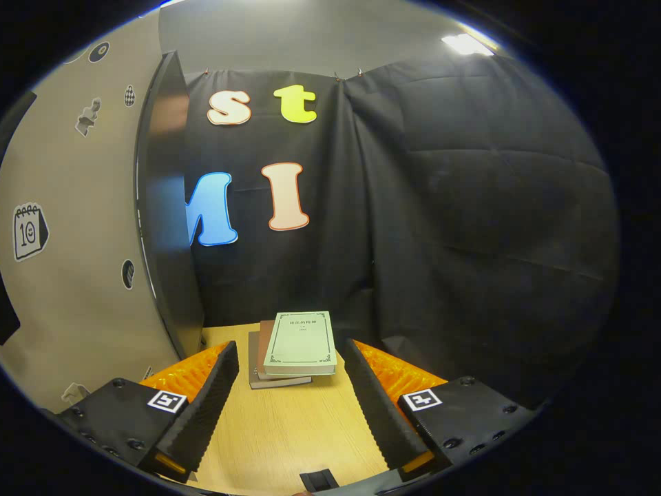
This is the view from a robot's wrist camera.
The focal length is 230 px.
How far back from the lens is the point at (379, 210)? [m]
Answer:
0.732 m.
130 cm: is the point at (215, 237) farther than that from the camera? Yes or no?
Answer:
No.
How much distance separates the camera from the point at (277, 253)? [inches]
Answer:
28.9 in.
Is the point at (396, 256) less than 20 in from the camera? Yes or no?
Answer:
No.
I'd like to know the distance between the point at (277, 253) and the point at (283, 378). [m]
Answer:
0.463 m.
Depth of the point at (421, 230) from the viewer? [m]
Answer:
0.676 m.
